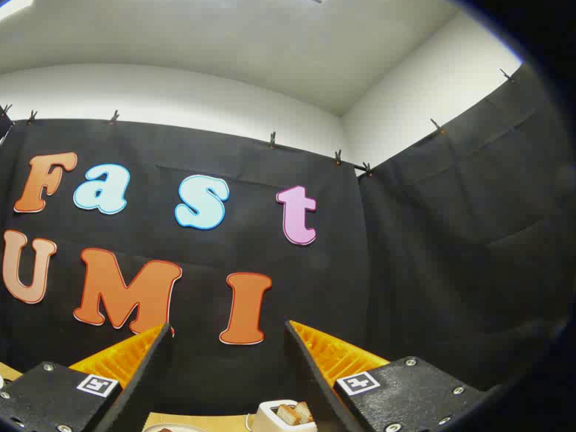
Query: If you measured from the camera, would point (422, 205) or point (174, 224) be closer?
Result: Point (174, 224)
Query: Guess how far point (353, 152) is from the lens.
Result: 238.6 cm
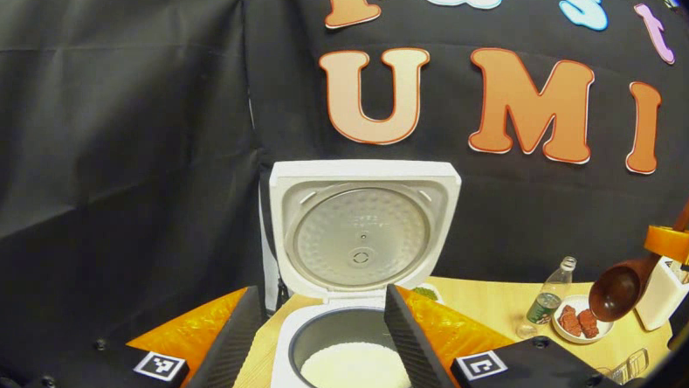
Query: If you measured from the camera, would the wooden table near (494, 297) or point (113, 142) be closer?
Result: Point (113, 142)
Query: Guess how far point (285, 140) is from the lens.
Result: 97.6 cm
